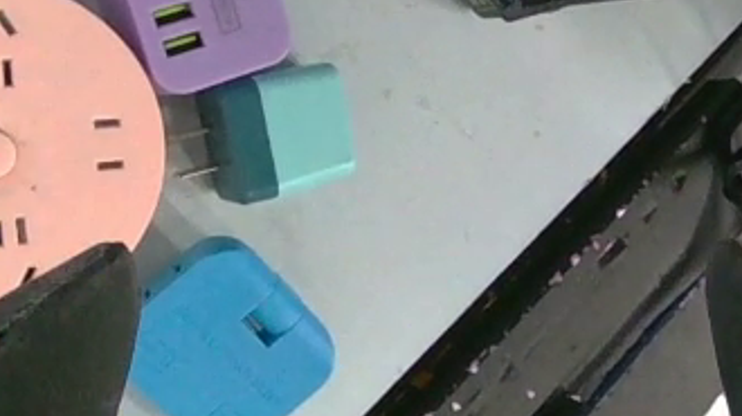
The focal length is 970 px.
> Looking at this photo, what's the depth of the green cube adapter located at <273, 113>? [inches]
12.6 in or so.
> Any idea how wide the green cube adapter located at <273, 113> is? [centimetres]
Just about 4.9 cm.
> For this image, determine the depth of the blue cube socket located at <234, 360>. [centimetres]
31.8 cm or so.
